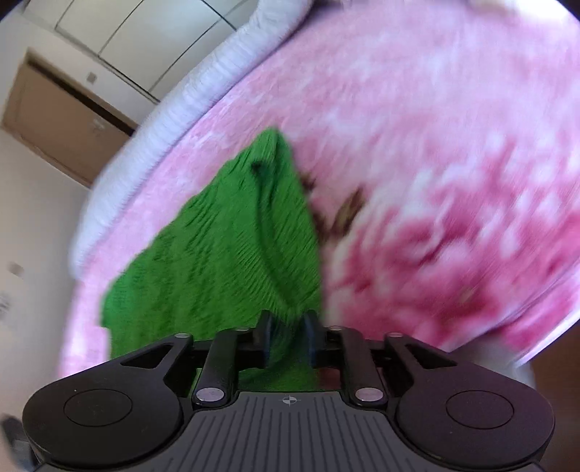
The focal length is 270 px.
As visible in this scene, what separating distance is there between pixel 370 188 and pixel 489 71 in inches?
7.12

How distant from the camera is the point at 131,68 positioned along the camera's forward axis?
56.86 inches

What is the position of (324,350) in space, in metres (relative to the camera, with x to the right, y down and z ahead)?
(0.012, 0.034, 0.091)

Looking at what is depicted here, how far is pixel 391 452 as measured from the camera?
1.53 inches

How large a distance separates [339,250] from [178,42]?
214.5cm

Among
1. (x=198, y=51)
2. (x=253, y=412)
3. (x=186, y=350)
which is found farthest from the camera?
(x=198, y=51)

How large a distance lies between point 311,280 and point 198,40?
212.4 centimetres

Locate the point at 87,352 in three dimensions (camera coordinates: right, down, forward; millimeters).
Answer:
(-572, 281, 570)

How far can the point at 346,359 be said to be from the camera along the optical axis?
76 mm

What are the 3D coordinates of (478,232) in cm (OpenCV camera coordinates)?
(11.2, -1.2, 13.4)

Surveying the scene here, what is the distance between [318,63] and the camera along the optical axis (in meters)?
0.409

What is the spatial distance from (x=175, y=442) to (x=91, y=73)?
2465 mm

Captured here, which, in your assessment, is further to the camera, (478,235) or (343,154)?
(343,154)

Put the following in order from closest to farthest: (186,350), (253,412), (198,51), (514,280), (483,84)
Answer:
(253,412), (186,350), (514,280), (483,84), (198,51)

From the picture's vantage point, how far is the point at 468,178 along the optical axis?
0.485 ft

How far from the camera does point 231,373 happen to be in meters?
0.070

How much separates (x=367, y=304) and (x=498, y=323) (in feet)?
0.278

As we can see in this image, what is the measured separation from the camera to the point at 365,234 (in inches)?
7.30

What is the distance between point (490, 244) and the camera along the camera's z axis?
127mm

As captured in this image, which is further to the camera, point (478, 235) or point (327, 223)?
point (327, 223)

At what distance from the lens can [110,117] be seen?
1.667 meters

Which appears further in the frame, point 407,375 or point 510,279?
point 510,279

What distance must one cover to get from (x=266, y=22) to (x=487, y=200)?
2.554 ft
